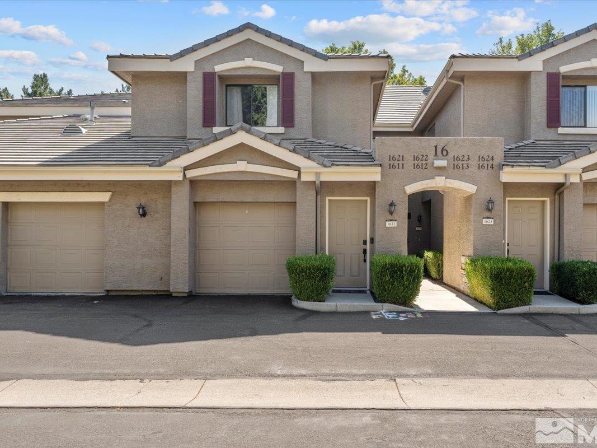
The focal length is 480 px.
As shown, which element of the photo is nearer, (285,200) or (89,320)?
(89,320)

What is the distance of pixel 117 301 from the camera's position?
11.6m

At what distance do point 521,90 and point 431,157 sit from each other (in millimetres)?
4933

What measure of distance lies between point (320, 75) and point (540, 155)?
21.7 feet

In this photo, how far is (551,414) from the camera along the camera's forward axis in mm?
5175

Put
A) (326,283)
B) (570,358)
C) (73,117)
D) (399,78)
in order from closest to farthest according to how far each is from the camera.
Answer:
(570,358)
(326,283)
(73,117)
(399,78)

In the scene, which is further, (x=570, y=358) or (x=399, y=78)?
(x=399, y=78)

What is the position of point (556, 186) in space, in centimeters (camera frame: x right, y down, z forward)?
(667, -96, 1222)

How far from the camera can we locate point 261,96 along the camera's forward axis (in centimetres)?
1466

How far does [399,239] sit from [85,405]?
26.6 feet

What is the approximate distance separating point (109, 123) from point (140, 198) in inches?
209

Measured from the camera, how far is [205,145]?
38.2 feet

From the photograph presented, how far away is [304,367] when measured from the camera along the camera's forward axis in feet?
22.1

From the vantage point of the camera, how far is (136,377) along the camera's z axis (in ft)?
20.9

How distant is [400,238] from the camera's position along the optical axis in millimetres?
11717

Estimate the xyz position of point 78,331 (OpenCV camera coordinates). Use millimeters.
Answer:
(-3938, 1924, 8630)

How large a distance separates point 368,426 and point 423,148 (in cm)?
828

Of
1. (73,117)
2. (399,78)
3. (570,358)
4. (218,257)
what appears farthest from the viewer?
(399,78)

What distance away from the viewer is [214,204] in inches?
497

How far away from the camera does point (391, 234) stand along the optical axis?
1174 centimetres

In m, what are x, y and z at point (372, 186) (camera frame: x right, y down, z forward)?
(1.93, -0.99, 12.46)

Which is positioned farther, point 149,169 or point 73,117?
point 73,117

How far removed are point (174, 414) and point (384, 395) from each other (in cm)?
242
